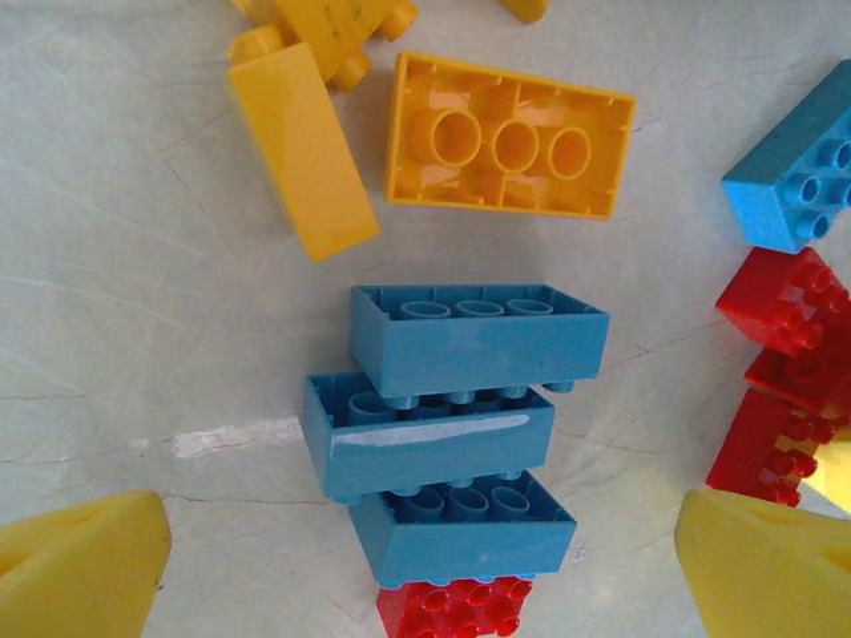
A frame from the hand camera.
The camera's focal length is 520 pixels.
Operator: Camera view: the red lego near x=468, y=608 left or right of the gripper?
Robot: right
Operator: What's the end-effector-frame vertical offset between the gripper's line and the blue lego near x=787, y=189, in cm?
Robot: up 3.8 cm
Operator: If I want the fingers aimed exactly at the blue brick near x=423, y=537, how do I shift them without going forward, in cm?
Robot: right 0.1 cm, down 4.2 cm
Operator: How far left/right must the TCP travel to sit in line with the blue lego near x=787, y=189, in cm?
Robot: right 11.8 cm
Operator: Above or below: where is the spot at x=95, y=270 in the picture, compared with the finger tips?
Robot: above
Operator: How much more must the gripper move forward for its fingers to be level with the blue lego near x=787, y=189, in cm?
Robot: 9.9 cm
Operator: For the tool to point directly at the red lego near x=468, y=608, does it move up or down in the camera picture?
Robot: down
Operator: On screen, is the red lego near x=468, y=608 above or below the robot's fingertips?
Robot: below
